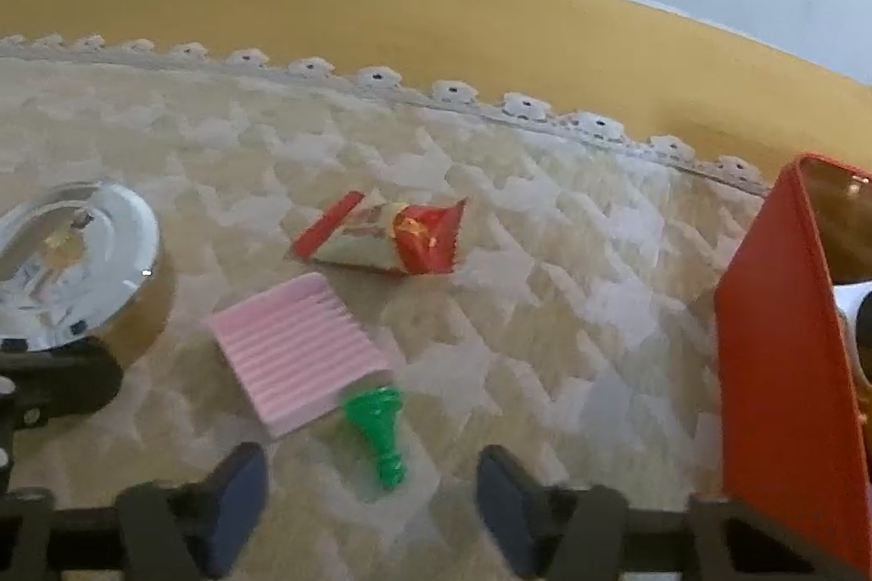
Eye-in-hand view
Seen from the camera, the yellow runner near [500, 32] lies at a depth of 31.6 centimeters.
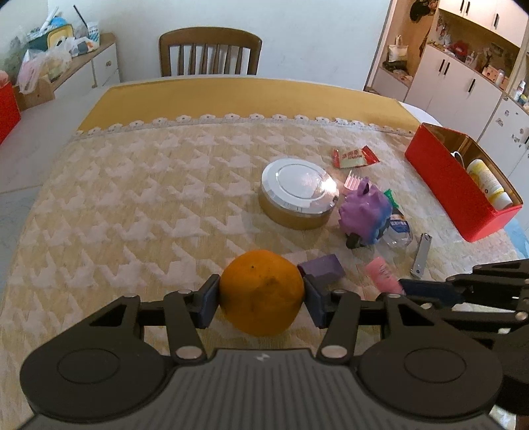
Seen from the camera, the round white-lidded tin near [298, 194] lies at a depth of 21.5 centimeters.
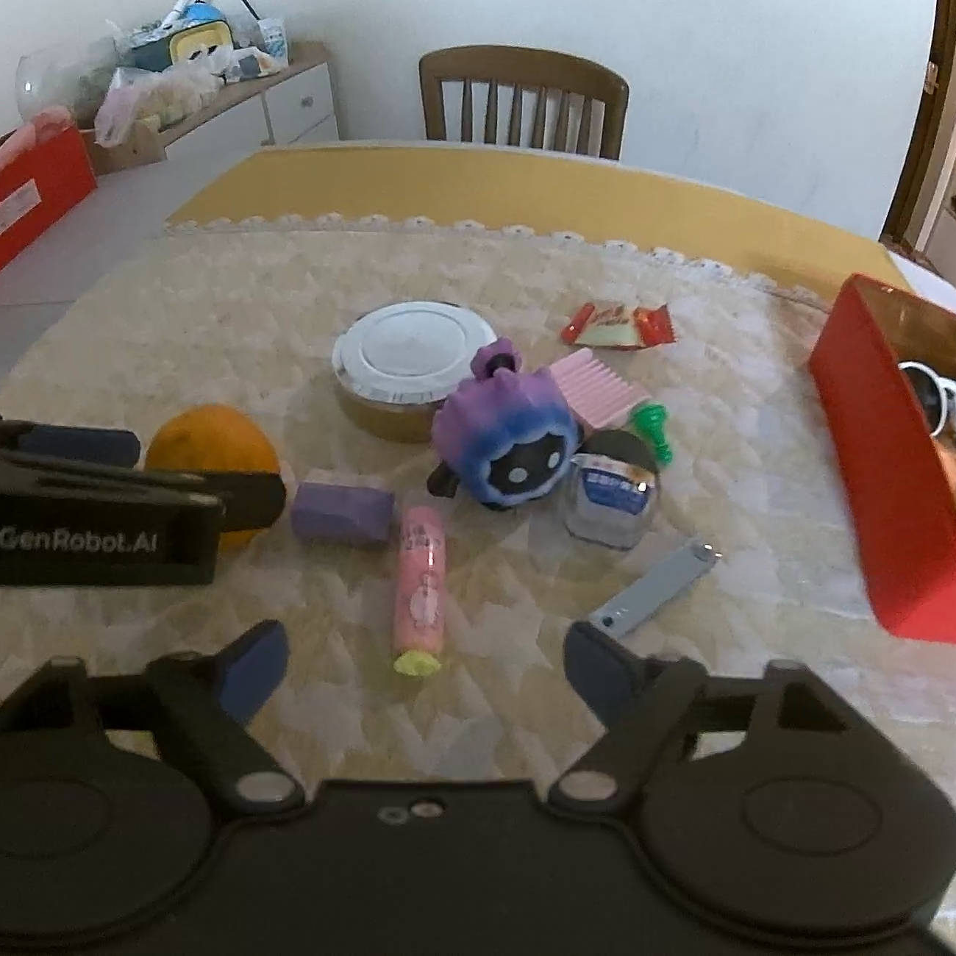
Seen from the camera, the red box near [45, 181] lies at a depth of 44.9 centimeters.
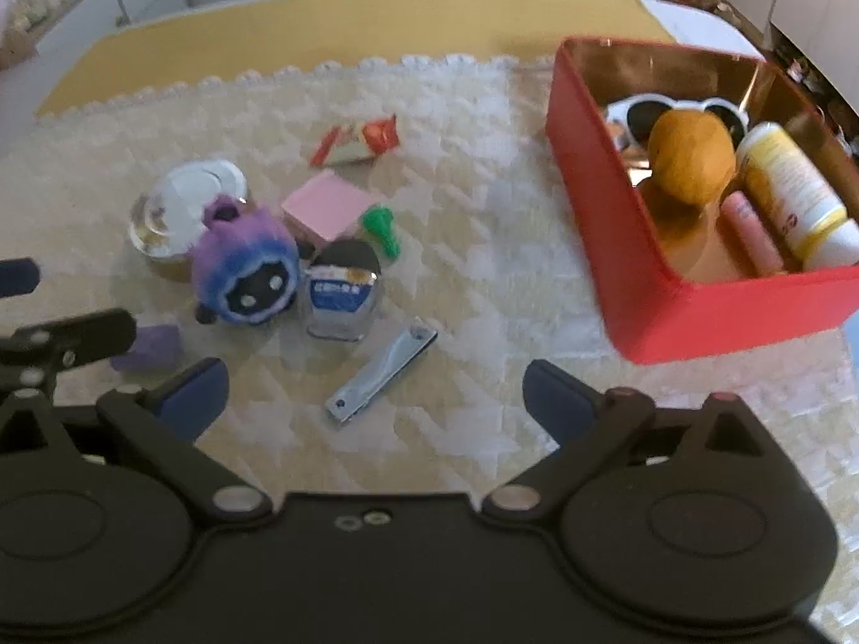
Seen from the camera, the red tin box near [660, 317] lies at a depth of 15.7 centimeters.
